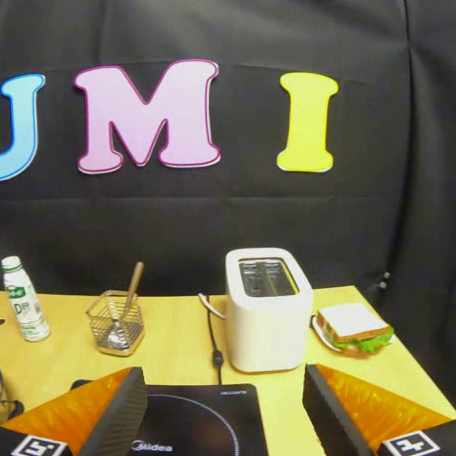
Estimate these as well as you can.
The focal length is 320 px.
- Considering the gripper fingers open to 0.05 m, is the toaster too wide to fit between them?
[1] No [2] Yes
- [2] Yes
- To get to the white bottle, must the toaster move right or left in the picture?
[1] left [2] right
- [1] left
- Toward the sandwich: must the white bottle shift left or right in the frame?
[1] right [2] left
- [1] right
